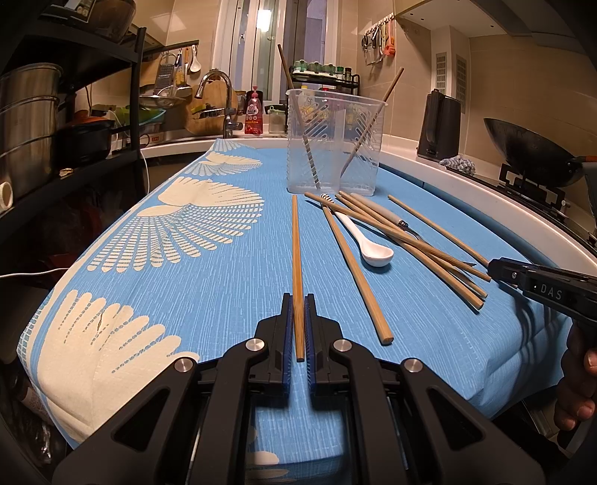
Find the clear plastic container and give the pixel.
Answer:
(334, 149)

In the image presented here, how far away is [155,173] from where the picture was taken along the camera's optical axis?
0.713 meters

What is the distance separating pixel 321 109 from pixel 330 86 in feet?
3.671

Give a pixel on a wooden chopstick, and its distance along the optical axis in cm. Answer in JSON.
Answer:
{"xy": [296, 243], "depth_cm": 19.8}

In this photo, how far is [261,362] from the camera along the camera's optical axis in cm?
7.3

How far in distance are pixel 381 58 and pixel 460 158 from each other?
2.240 feet

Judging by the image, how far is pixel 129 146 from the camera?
2.154 feet

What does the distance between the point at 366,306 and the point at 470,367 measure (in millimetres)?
76

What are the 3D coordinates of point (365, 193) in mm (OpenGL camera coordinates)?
(108, 78, -354)

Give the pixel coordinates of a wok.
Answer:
[530,149]

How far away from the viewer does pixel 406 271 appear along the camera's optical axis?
0.543 feet

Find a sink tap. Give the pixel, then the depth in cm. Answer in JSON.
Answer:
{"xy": [228, 96], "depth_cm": 97.9}

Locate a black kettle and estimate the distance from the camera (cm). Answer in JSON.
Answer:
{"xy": [440, 127], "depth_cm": 56.5}

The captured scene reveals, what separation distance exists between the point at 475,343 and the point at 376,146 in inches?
12.15

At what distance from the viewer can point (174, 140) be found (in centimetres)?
109.5

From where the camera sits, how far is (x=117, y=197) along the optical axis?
685 millimetres

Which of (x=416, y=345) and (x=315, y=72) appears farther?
(x=315, y=72)

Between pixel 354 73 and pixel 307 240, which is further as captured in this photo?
pixel 354 73

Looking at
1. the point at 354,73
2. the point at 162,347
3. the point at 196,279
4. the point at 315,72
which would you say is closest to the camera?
the point at 162,347

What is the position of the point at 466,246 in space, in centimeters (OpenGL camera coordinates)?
(18.5, -0.5, -20.5)

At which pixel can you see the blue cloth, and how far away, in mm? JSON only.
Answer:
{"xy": [187, 299], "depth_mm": 127}

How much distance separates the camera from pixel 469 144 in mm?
793

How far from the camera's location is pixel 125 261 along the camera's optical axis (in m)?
0.146
